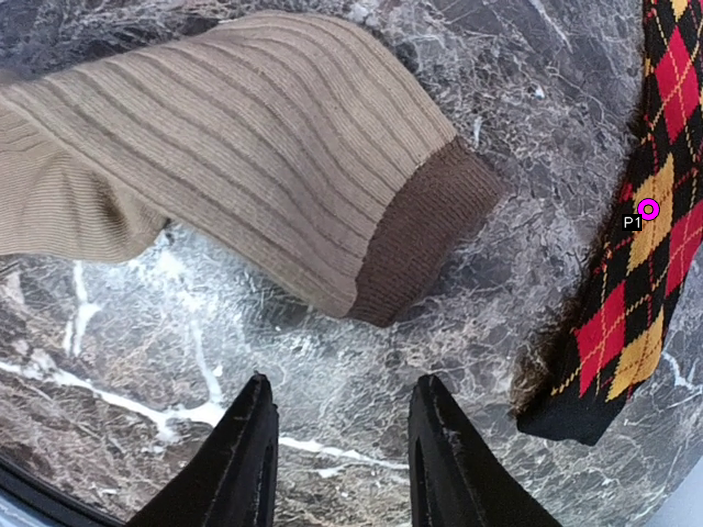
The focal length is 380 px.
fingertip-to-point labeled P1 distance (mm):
152
